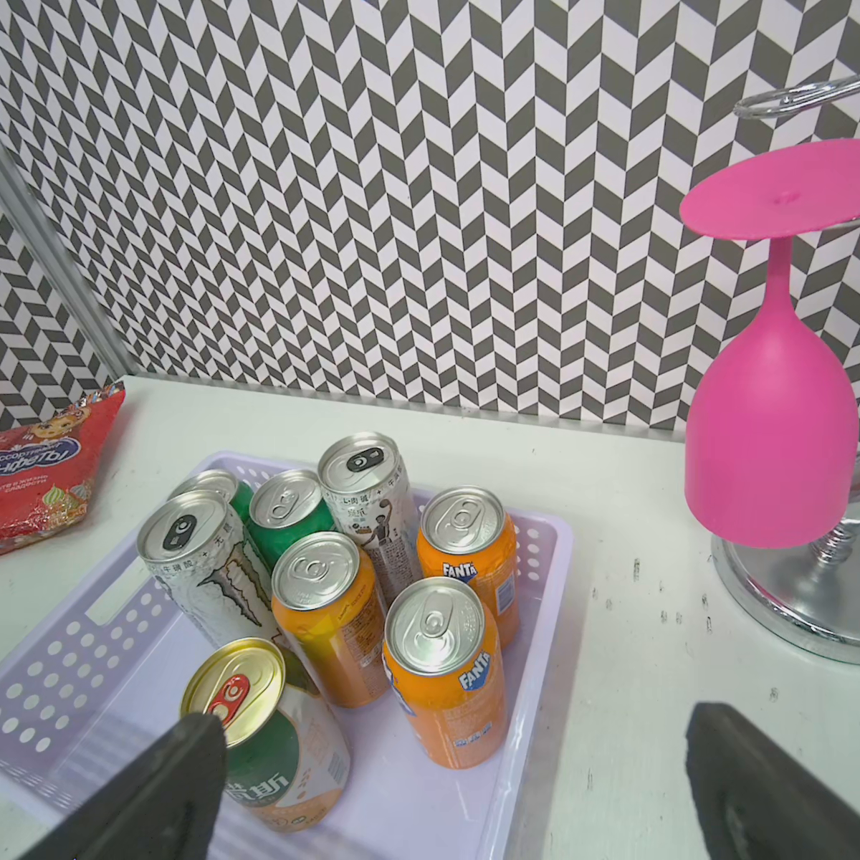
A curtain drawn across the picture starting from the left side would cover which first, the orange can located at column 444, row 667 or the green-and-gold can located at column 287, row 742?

the green-and-gold can

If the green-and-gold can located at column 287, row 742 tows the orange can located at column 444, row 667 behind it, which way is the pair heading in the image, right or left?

left

